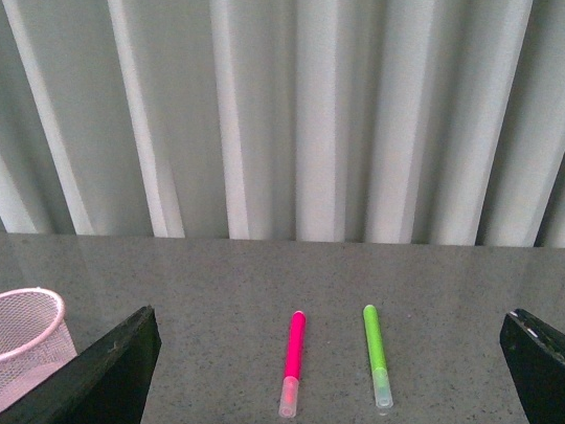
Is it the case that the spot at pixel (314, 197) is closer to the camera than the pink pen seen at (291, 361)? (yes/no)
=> no
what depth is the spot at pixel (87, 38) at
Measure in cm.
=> 56.1 cm
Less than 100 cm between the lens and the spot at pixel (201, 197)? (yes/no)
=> yes
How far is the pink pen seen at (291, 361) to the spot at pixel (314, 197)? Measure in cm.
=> 27.5 cm
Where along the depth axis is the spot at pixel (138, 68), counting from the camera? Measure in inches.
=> 20.9 in
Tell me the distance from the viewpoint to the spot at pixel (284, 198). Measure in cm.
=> 66.9 cm
